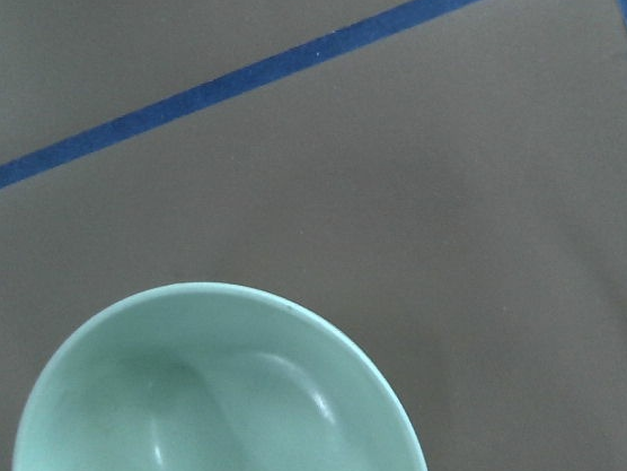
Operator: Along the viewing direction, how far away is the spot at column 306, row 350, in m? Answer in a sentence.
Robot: The distance from the camera to the spot at column 306, row 350 is 0.188 metres.
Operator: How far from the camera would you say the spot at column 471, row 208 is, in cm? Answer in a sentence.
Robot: From where the picture was taken, the spot at column 471, row 208 is about 19.7 centimetres away.
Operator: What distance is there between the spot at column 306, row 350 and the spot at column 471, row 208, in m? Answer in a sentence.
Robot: The distance of the spot at column 306, row 350 from the spot at column 471, row 208 is about 0.082 metres.
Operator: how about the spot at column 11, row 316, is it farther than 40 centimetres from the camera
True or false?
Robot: false
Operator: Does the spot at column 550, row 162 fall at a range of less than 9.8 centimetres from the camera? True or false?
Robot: false
